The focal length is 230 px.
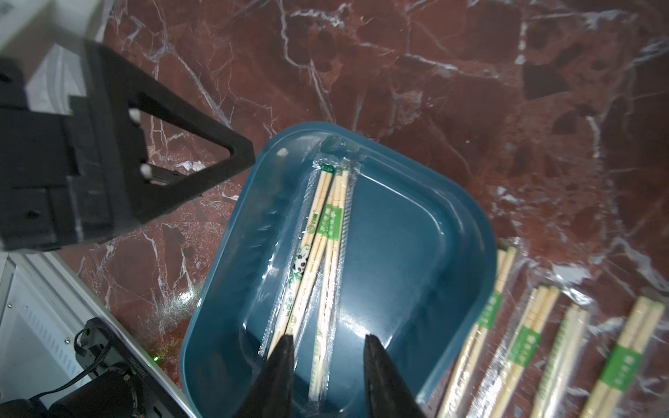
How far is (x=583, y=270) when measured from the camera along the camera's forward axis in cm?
16.6

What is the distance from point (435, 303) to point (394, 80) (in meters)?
0.172

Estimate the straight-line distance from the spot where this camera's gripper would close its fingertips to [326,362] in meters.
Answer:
0.147

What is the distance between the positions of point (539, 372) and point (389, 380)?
191 mm

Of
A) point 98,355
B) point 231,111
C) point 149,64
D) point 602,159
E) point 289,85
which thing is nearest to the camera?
point 602,159

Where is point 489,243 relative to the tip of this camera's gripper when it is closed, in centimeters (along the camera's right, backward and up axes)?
(8.8, -3.3, 3.4)

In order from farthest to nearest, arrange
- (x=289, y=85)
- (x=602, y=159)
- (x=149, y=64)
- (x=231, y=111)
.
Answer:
(x=149, y=64) > (x=231, y=111) > (x=289, y=85) > (x=602, y=159)

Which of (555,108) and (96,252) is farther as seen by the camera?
(96,252)

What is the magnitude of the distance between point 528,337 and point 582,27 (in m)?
0.208

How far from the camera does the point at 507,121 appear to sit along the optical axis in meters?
0.176

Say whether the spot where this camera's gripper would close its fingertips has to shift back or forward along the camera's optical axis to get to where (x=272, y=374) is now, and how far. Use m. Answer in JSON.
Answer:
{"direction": "back", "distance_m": 0.023}

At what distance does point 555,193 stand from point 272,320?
0.842 ft

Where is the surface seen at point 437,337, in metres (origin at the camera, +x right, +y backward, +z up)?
(0.070, -0.150, -0.076)

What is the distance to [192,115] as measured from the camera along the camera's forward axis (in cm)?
11.8

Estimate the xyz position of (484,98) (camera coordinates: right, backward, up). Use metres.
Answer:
(0.120, -0.180, 0.080)

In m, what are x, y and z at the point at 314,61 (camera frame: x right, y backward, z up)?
(-0.013, -0.219, 0.129)

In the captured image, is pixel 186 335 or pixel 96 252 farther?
pixel 96 252

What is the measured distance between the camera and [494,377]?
184mm

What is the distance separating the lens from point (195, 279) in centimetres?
27.3

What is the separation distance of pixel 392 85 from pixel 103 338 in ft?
1.468

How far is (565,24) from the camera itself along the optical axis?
0.164 metres

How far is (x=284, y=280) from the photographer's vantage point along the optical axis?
23.2cm

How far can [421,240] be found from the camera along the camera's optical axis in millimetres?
193

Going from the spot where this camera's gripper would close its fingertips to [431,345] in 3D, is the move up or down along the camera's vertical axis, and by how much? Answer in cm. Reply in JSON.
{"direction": "down", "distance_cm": 3.2}

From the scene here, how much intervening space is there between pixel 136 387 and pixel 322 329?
26.1 centimetres

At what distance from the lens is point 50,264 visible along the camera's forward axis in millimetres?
355

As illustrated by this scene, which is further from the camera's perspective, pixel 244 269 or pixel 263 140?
pixel 263 140
